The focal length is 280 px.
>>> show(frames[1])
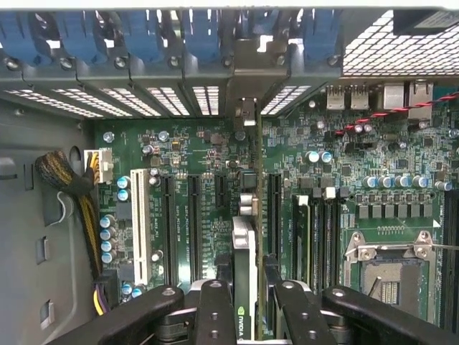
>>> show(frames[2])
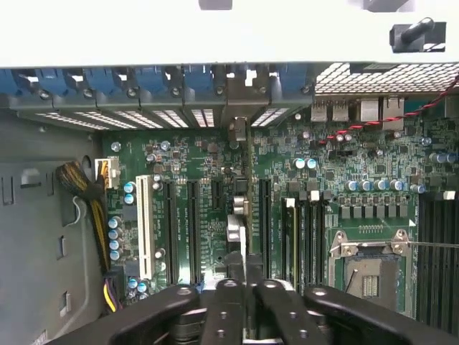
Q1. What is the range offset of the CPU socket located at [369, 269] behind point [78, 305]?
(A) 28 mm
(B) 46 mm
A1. B

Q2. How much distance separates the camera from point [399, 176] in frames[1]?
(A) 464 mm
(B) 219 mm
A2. B

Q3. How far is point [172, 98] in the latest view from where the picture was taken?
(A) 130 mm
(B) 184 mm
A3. A

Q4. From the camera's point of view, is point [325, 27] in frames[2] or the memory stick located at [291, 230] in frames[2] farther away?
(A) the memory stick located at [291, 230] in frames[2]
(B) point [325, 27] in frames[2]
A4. A

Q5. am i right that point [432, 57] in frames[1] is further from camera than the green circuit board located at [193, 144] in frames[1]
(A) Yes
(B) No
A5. B

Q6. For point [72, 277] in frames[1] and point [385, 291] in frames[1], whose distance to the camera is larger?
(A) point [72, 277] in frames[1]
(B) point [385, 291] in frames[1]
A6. B

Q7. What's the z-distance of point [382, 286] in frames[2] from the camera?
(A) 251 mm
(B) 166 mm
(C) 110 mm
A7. A

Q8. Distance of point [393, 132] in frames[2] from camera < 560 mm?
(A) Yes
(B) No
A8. A

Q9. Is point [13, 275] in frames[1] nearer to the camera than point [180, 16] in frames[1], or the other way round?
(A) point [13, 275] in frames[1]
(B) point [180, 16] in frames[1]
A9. B

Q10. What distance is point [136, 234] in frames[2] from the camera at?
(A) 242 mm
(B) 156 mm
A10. A

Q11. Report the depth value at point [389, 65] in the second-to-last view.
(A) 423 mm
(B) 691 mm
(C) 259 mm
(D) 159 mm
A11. D

